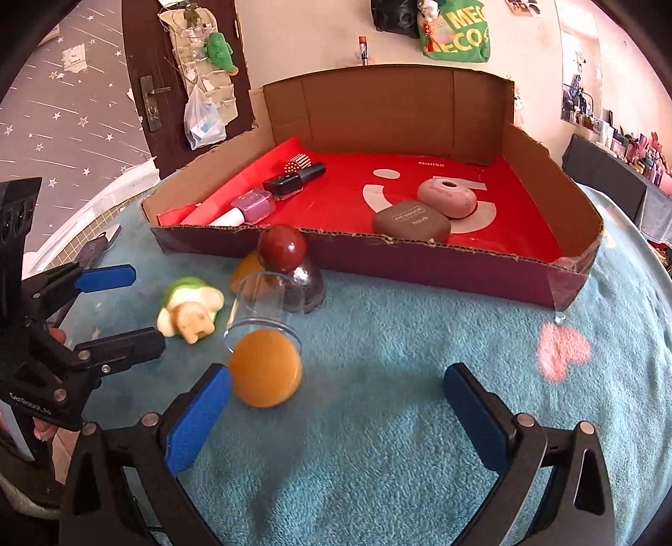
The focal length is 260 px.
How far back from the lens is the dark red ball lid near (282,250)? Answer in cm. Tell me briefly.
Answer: Measured from the camera, the dark red ball lid near (282,250) is 12.3 centimeters away.
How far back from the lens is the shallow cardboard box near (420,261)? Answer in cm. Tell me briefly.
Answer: Measured from the camera, the shallow cardboard box near (420,261) is 13.2 centimeters away.
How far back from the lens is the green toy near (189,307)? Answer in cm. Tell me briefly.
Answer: Measured from the camera, the green toy near (189,307) is 12.9 centimeters away.
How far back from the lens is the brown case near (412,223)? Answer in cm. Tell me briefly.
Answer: Measured from the camera, the brown case near (412,223) is 16.7 centimeters away.
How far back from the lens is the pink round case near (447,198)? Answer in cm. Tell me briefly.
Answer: Measured from the camera, the pink round case near (447,198) is 18.5 centimeters away.
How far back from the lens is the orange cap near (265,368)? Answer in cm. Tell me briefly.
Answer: Measured from the camera, the orange cap near (265,368) is 10.5 centimeters away.
